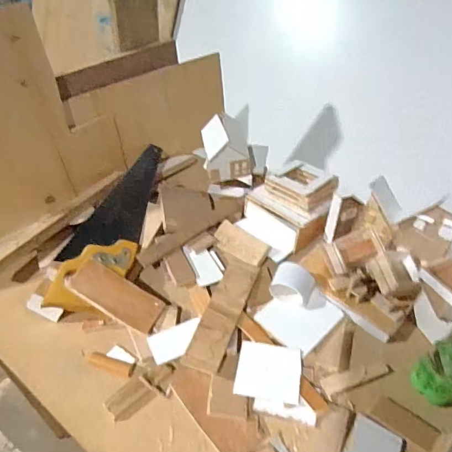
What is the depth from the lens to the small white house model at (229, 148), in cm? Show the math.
Edge pixels: (226, 113), (226, 181)
Physical span across the line of sight: about 12.6 cm
Apparent span = 181 - 113 = 68 px
Focal length: about 400 px
Distance from the camera = focal length * physical span / apparent span = 400 * 12.6 / 68 = 74.1 cm
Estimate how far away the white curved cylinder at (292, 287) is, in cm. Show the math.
Edge pixels: (273, 275), (312, 292)
Physical span across the line of sight: about 6.6 cm
Apparent span = sqrt((312 - 273)^2 + (292 - 275)^2) = 43 px
Distance from the camera = focal length * physical span / apparent span = 400 * 6.6 / 43 = 61.4 cm
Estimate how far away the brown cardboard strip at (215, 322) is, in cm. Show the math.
Edge pixels: (245, 263), (197, 370)
Physical span across the line of sight: about 17.5 cm
Apparent span = sqrt((245 - 197)^2 + (370 - 263)^2) = 117 px
Distance from the camera = focal length * physical span / apparent span = 400 * 17.5 / 117 = 59.8 cm
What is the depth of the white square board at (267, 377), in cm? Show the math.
Edge pixels: (236, 368), (300, 379)
Physical span across the line of sight: about 8.7 cm
Apparent span = sqrt((300 - 236)^2 + (379 - 368)^2) = 65 px
Distance from the camera = focal length * physical span / apparent span = 400 * 8.7 / 65 = 53.5 cm
